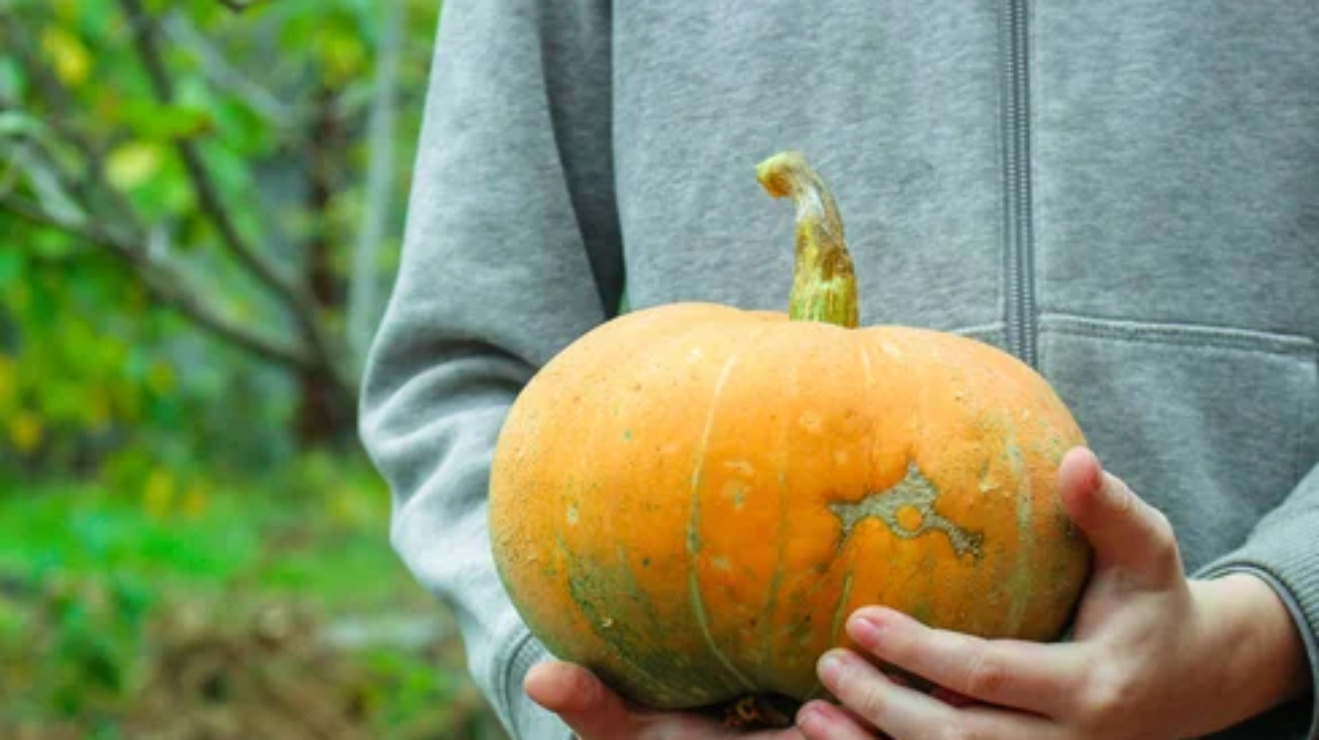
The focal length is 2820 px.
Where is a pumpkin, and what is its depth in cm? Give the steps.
Location: (777, 484)
Edges: (490, 517), (1079, 441)
Apparent size = sqrt((1079 - 490)^2 + (517 - 441)^2) = 594 px
Real size: about 21.5 cm
Distance = focal length * real size / apparent size = 2820 * 21.5 / 594 = 102.1 cm
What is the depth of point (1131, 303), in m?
1.167
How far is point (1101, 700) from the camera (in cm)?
99.4
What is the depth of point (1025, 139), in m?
1.179
